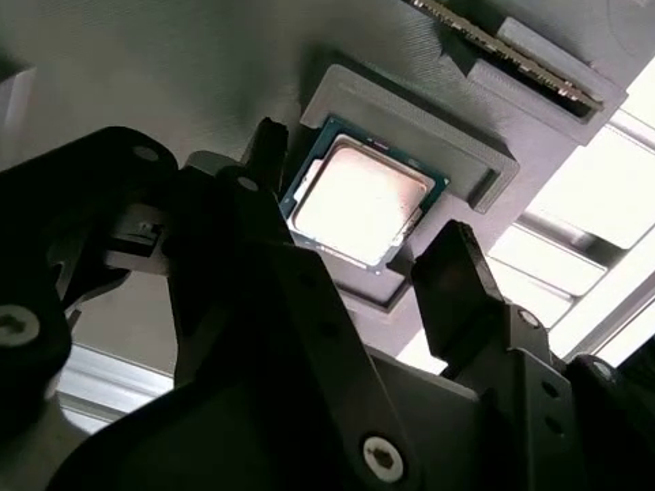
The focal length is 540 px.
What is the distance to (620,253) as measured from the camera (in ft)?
0.601

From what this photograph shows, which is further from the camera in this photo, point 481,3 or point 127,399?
point 127,399

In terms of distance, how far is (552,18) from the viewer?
0.133 metres

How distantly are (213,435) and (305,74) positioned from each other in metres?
0.101

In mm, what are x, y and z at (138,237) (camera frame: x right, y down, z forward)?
(-38, -2, 107)

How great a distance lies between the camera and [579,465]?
80 mm

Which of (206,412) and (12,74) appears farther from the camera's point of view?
(12,74)

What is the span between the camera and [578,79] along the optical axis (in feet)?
0.386

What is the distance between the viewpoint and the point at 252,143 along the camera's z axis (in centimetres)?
13.3

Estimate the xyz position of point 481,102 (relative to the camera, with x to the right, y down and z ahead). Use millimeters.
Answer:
(41, -38, 144)

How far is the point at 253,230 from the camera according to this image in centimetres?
9.9

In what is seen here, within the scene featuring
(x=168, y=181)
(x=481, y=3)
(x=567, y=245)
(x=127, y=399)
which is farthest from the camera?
(x=127, y=399)

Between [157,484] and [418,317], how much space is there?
0.139 metres

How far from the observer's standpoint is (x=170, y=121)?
147 mm

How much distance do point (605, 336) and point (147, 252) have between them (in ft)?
0.569

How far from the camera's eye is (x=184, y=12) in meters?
0.131

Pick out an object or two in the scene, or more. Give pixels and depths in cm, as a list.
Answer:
- flat square silver-topped cpu [357,207]: 14.8 cm
- grey plastic fixture [356,94]: 13.2 cm

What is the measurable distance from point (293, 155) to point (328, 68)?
0.032 m
